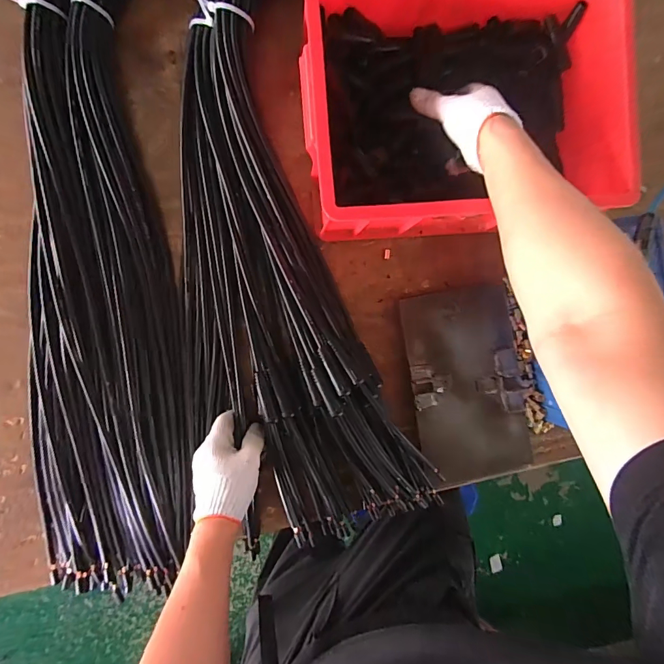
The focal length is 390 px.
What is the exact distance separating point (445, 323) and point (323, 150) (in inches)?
12.53

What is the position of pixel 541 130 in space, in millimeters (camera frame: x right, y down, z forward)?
(311, -300, 591)

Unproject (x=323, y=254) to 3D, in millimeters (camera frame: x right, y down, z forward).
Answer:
(-12, -113, 577)

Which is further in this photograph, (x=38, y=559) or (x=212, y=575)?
(x=38, y=559)

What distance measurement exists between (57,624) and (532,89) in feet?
6.33

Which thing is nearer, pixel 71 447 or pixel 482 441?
pixel 71 447

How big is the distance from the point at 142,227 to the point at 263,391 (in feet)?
0.91

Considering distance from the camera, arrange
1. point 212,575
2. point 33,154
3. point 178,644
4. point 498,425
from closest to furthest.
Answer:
point 178,644 < point 212,575 < point 33,154 < point 498,425

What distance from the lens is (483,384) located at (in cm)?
61.7

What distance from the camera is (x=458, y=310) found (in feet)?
2.03

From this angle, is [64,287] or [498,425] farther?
[498,425]

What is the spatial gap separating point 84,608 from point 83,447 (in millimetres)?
1191

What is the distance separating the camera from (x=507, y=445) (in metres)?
0.61

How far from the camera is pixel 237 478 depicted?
1.556ft

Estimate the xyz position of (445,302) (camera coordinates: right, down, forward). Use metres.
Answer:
(0.179, -0.045, 0.617)

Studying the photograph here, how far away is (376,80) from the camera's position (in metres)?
0.55

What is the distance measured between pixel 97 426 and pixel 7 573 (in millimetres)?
253

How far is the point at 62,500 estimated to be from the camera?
519mm

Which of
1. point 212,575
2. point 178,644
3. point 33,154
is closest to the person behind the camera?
point 178,644

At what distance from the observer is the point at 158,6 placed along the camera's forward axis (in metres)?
0.54

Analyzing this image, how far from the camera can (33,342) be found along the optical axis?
0.52 m

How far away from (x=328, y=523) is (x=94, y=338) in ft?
1.40

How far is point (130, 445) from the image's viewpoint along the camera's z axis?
1.701 feet
